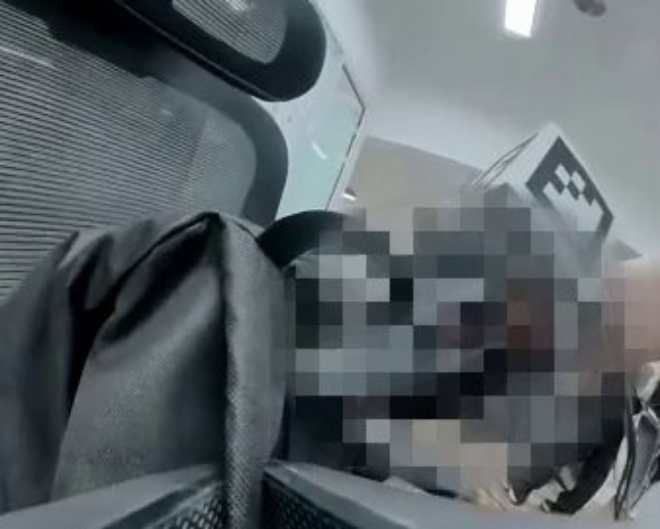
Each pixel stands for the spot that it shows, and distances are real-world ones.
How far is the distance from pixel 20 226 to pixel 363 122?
3.238m

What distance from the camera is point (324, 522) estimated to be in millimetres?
63

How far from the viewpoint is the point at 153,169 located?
0.267m

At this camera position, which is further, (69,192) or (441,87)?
(441,87)

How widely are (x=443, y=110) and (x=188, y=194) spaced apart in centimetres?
323.6

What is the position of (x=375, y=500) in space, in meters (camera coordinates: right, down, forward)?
(0.016, 0.064, 0.068)

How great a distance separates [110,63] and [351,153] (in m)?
3.038

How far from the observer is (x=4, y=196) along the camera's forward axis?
14.3cm

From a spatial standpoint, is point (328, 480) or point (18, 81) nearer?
point (328, 480)

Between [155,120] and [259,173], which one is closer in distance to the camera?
[155,120]

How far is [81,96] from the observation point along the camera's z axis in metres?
0.182

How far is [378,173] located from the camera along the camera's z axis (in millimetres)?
3374

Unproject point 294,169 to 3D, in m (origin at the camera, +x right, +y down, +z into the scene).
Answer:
(-0.244, -0.717, 2.223)

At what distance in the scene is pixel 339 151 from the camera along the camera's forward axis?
2.841m

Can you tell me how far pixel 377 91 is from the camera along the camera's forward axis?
296.3cm

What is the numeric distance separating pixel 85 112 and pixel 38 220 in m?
0.102

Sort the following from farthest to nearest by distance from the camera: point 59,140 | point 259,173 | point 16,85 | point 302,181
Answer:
point 302,181, point 259,173, point 59,140, point 16,85

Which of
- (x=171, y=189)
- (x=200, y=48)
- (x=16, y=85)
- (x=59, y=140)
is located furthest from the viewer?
(x=171, y=189)

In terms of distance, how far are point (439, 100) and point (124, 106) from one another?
10.924 ft

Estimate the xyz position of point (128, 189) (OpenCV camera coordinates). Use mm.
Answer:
(-191, -82, 246)

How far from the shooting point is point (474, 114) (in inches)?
110.41

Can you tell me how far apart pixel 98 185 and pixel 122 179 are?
25 millimetres

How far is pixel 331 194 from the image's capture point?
304.7cm
